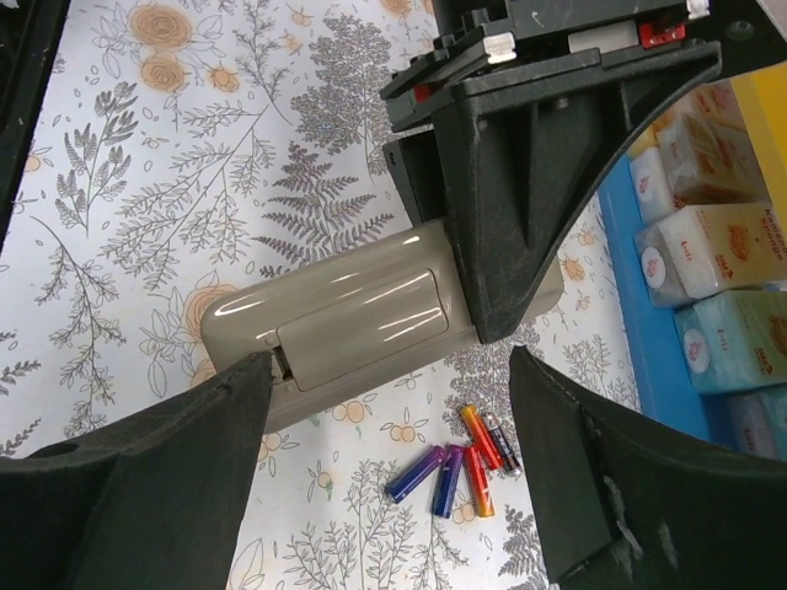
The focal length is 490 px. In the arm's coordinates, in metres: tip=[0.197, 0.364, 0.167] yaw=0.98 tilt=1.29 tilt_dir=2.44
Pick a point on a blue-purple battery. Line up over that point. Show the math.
Blue-purple battery: at (449, 473)
Spot straight below the gripper: (371, 375)
Gap right in the picture ≈ 0.092 m
Gap up in the picture ≈ -0.024 m
Picture right, in the arm's axes = (cos(yaw), sin(yaw)) = (cos(0.98), sin(0.98)) = (0.557, 0.830)
Picture up, in the arm's axes = (-sin(yaw), cos(yaw)) = (-0.830, 0.557)
Move = gap right × picture right + gap up × picture up = 0.092 × (0.557, 0.830) + (-0.024) × (-0.830, 0.557) = (0.071, 0.063) m
Target = tip + move = (0.197, 0.364) + (0.071, 0.063) = (0.268, 0.427) m
Length of the move = √(0.071² + 0.063²) = 0.095 m
Lined up before the move (within 0.02 m)? 0.095 ≥ 0.02, so no
